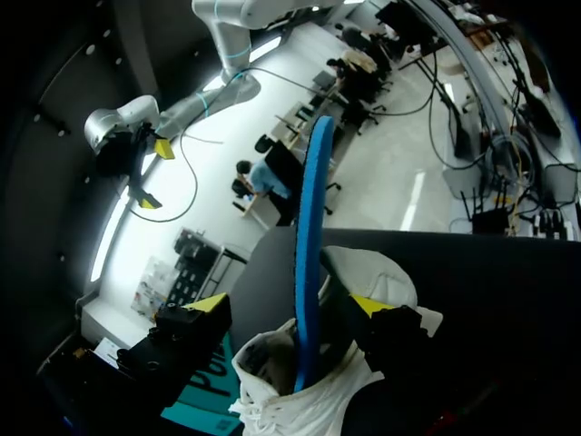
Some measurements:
**Give me the difference in range between the point at 231,238 and the point at 278,180, the first being farther. Round it. Tell me briefly.**
About 3 ft.

**Does the point at 170,279 or the point at 284,109 sit farther from the camera? Tell me briefly.**
The point at 284,109.

**How far away does the point at 390,222 sit from the point where this was shot? Round it. Tell me briefly.**
About 4 ft from the camera.

**How far off is the point at 278,180 from the point at 284,109? Round it. Tell me briefly.**
roughly 7 ft

**So how far away from us is the point at 362,183 in this picture? Round it. Answer in a sentence.**
The camera is 6 ft from the point at 362,183.

**What distance is the point at 271,183 from the camera at? Round it. Tell me briefly.**
7 ft from the camera.

**how far apart the point at 362,183 and the point at 231,238
Round it. Answer in a sentence.**
It's about 7 ft.

